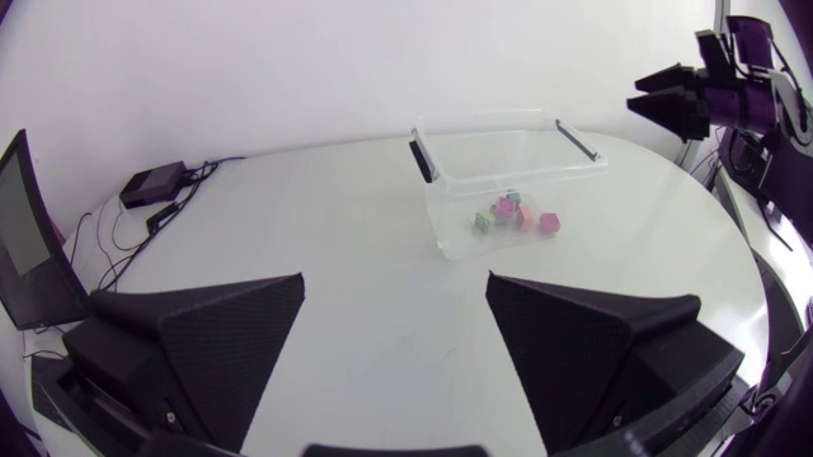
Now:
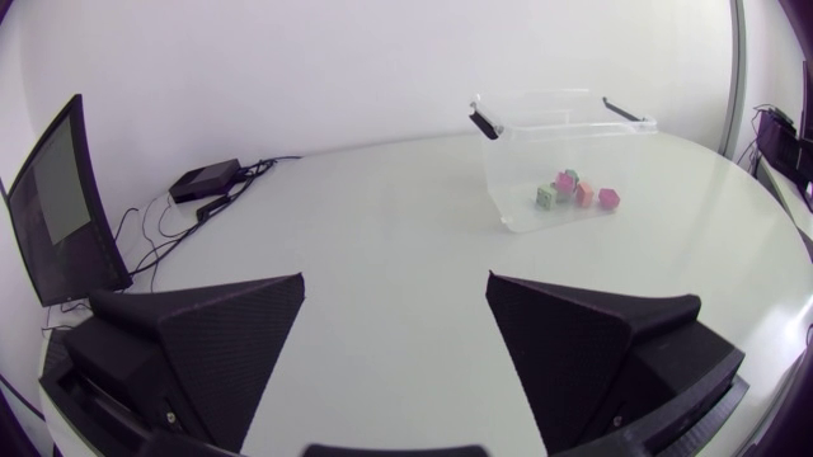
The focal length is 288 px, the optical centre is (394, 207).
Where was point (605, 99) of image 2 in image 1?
[558, 122]
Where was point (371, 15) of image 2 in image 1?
[317, 12]
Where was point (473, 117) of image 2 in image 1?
[412, 145]
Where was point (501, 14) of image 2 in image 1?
[457, 14]
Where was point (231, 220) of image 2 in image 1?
[182, 231]
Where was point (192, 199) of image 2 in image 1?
[142, 205]
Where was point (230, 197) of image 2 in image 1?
[178, 205]
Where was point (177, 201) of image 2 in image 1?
[128, 206]
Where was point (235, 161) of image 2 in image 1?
[181, 164]
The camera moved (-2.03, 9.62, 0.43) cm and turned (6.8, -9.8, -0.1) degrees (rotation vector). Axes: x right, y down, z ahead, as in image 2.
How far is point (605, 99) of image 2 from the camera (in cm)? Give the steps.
Same point in image 1: (558, 122)
Lens distortion: too large to triangulate
Depth: about 40.8 cm
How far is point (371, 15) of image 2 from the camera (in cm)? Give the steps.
Same point in image 1: (317, 12)
Lens distortion: too large to triangulate
Depth: about 59.1 cm
